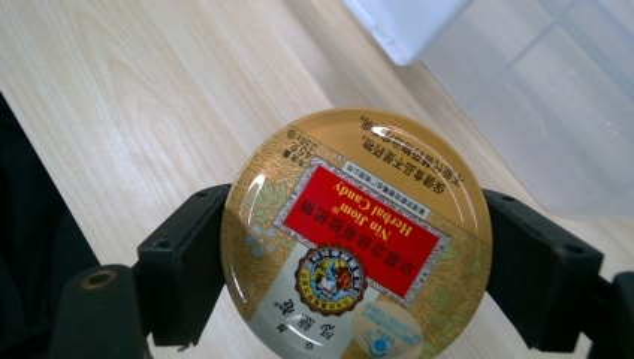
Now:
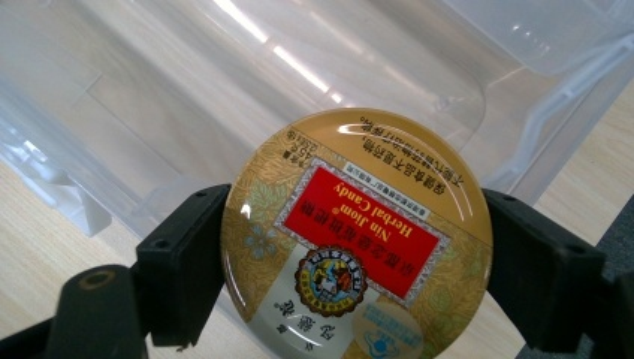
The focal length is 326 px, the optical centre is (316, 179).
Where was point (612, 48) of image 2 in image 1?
out of view
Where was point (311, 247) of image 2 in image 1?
moved
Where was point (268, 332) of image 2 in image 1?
moved
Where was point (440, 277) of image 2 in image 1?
moved
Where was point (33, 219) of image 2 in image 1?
[270, 70]
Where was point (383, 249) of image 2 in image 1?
moved
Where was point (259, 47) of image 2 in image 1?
out of view
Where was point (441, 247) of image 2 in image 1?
moved
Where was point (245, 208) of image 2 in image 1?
moved
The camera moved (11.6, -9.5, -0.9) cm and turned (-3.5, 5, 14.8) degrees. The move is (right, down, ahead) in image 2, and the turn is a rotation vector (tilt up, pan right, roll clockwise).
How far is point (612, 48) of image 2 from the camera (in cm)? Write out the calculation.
In image 1: out of view, so can't triangulate
Estimated depth ≈ 22.5 cm
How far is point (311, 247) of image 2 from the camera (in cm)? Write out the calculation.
In image 1: it moved, so can't triangulate
Estimated depth ≈ 7.9 cm
